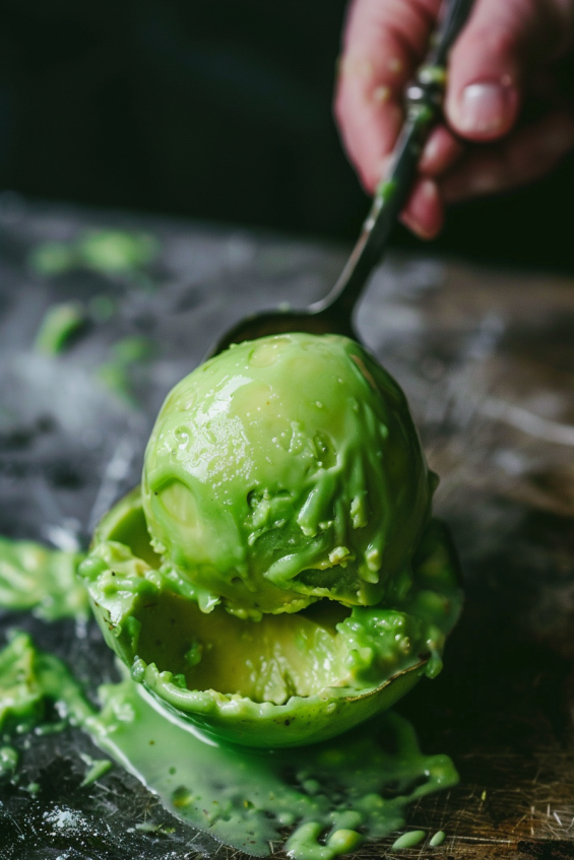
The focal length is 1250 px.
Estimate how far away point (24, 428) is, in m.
0.35
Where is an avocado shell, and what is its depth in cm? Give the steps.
Location: (236, 707)
Endpoints: (92, 603), (391, 704)
Size in the image = sqrt((391 - 92)**2 + (704 - 603)**2) = 316 px
Physical size ~ 6.3 cm
Distance = focal length * physical size / size in the image = 1250 * 6.3 / 316 = 24.9 cm
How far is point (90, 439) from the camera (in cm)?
35.3
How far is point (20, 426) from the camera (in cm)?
35.5
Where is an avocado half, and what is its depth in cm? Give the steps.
Location: (272, 649)
Endpoints: (99, 621), (440, 661)
Size in the image = sqrt((440 - 99)**2 + (661 - 621)**2) = 343 px
Physical size ~ 7.2 cm
Distance = focal length * physical size / size in the image = 1250 * 7.2 / 343 = 26.2 cm
